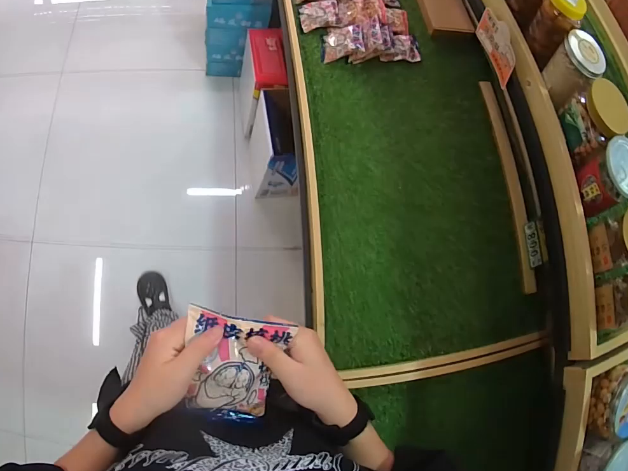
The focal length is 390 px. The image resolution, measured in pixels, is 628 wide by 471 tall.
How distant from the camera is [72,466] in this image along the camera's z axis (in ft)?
0.917

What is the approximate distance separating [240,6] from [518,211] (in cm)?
113.4

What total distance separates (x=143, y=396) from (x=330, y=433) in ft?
0.607

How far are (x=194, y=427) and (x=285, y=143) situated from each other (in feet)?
3.287

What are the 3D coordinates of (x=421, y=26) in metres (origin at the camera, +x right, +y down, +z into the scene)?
(0.373, -0.610, 1.056)

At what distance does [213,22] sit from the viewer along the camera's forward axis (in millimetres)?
1239

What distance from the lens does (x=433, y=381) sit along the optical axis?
2.650 feet

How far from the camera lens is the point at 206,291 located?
1.355 metres

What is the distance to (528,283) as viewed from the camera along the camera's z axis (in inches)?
36.74

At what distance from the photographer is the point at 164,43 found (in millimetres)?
1577

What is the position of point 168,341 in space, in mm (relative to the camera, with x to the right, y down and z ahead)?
(-124, 99, 325)

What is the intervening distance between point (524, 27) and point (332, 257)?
619 mm

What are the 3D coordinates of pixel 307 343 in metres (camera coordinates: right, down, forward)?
(-0.002, 0.102, 0.362)

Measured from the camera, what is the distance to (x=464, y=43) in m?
1.085

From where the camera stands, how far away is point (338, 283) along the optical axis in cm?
86.6

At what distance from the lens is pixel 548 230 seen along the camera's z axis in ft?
2.987

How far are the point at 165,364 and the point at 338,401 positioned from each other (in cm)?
16.6
